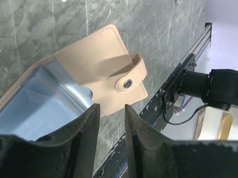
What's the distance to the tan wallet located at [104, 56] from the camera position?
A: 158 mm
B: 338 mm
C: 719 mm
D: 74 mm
A

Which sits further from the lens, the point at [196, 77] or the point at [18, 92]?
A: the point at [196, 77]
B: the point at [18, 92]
A

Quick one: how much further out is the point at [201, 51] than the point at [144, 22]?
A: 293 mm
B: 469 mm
A

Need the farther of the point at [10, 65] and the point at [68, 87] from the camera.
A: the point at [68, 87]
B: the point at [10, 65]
A

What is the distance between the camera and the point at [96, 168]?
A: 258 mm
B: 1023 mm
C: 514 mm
A

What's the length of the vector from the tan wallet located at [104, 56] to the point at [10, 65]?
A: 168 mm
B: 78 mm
B

